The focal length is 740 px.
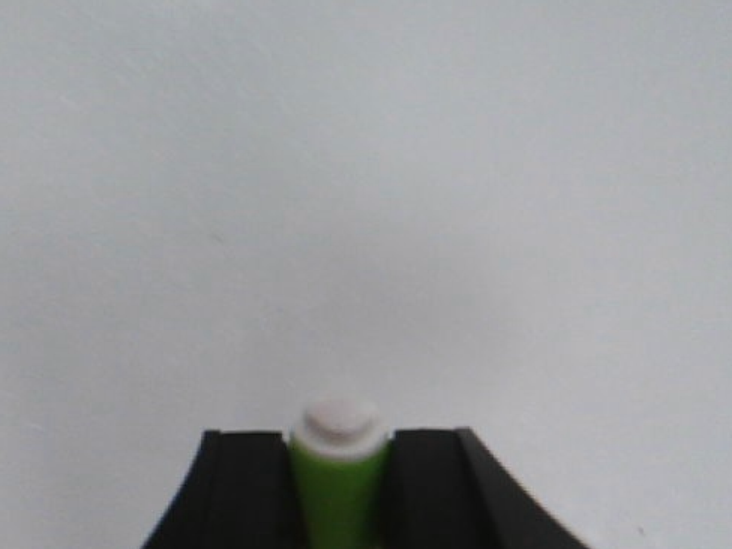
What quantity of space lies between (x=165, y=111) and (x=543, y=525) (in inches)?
7.44

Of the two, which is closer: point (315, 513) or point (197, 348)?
point (315, 513)

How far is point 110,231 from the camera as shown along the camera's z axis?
0.231m

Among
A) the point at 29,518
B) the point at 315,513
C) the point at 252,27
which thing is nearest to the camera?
the point at 315,513

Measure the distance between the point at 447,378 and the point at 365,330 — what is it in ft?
0.097

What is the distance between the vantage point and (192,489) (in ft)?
0.312

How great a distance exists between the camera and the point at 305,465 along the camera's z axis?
0.105m

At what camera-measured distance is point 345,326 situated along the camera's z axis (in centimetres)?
23.1

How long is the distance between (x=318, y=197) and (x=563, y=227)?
0.255 feet

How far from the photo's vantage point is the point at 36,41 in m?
0.237

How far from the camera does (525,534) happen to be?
0.087 meters

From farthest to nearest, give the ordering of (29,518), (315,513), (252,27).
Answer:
(252,27)
(29,518)
(315,513)

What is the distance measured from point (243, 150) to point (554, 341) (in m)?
0.115

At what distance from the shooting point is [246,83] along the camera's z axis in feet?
0.781

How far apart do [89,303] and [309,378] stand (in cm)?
7.3

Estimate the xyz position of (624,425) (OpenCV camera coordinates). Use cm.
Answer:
(7.9, 4.6, 23.2)

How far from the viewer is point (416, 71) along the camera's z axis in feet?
0.791

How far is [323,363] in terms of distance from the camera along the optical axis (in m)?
0.230

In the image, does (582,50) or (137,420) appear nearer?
(137,420)

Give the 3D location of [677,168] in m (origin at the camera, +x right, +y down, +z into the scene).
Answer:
(0.098, -0.033, 0.242)

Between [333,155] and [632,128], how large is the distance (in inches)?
3.77

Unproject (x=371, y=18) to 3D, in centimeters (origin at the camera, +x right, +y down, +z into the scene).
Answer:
(0.2, -8.3, 24.2)
